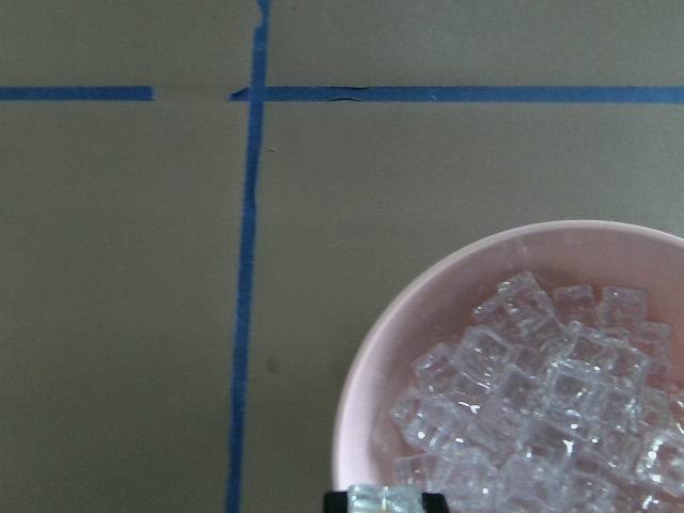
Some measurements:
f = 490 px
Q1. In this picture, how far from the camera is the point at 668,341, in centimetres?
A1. roughly 25.0 centimetres

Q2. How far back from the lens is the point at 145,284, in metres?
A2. roughly 0.325 metres

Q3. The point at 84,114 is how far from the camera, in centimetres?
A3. roughly 34.0 centimetres

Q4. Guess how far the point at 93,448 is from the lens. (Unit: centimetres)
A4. roughly 32.2 centimetres

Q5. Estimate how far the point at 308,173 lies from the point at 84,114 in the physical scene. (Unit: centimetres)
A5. roughly 16.4 centimetres

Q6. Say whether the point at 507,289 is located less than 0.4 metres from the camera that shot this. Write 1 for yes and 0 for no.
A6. 1

